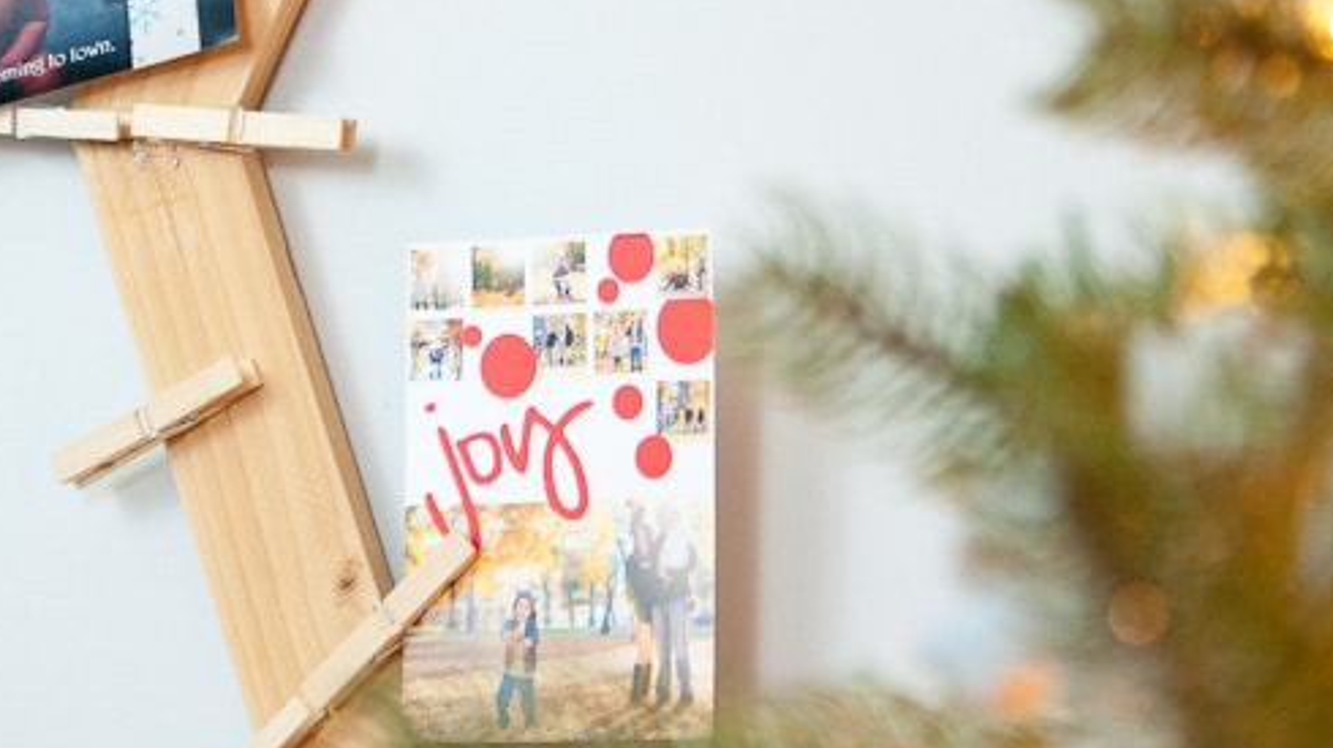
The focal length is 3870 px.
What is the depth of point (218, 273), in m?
1.431
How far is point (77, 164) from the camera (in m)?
1.473
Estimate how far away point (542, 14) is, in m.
1.404
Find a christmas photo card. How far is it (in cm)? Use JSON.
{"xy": [564, 488], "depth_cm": 136.5}
